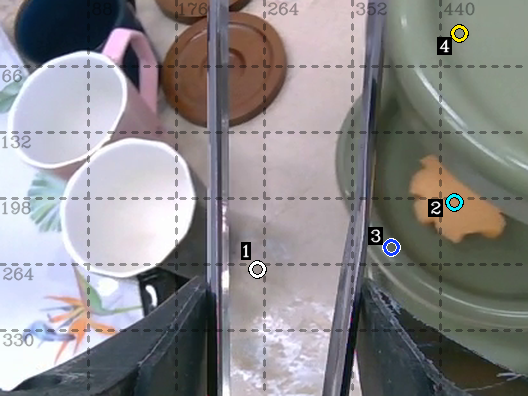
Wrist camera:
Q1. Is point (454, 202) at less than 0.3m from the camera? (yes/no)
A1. yes

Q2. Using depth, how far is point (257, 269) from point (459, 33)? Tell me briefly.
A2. Point (257, 269) and point (459, 33) are 0.275m apart.

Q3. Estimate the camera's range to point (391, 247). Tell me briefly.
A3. Looking through the camera, point (391, 247) is about 0.216m away.

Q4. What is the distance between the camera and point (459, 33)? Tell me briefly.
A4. The z-distance from the camera to point (459, 33) is 0.121m.

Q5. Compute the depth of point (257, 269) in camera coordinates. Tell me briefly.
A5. The depth of point (257, 269) is 0.375m.

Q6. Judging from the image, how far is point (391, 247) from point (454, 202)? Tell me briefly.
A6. A straight line from point (391, 247) to point (454, 202) would be 0.033m long.

